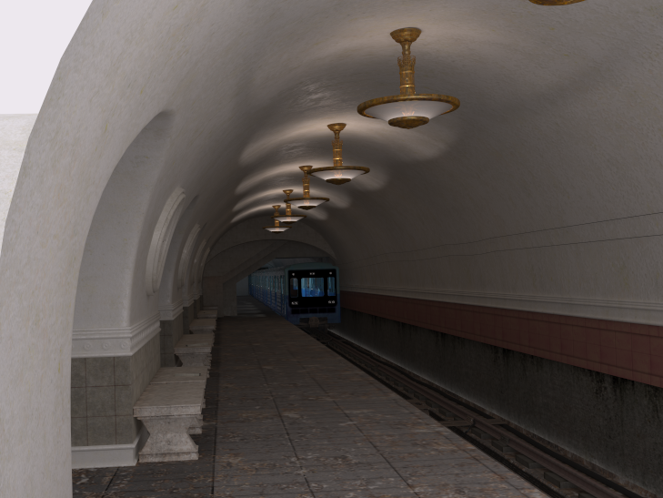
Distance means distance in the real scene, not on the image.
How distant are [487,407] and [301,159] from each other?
609 cm

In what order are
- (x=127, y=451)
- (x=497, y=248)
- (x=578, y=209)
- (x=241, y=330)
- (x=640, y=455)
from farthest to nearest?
1. (x=241, y=330)
2. (x=497, y=248)
3. (x=578, y=209)
4. (x=640, y=455)
5. (x=127, y=451)

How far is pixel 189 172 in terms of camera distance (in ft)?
29.4

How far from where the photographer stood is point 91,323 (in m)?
7.07

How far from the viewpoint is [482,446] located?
12708 millimetres

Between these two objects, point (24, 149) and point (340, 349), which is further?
point (340, 349)

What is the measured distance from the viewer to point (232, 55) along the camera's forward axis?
20.2 feet

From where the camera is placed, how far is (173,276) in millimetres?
13075

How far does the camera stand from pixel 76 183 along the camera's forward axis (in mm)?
3865

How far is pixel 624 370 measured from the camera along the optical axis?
9796mm

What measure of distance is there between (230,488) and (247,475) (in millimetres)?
400

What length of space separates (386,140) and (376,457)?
7539mm

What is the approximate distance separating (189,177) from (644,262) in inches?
205

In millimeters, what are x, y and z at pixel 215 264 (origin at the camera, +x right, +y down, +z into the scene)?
(-4713, 626, 32434)

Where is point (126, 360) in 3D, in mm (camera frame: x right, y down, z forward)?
(-1823, 989, 7094)

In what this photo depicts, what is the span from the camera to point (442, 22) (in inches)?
305

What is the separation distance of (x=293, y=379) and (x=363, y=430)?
4.37 meters

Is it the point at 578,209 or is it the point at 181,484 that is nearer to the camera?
the point at 181,484

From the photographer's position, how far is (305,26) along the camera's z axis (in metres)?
6.88

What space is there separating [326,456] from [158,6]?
467cm

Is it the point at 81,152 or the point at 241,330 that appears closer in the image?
the point at 81,152

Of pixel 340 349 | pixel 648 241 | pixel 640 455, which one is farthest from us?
pixel 340 349

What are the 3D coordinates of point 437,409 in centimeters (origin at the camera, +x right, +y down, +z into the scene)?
(205, 309, 1563)
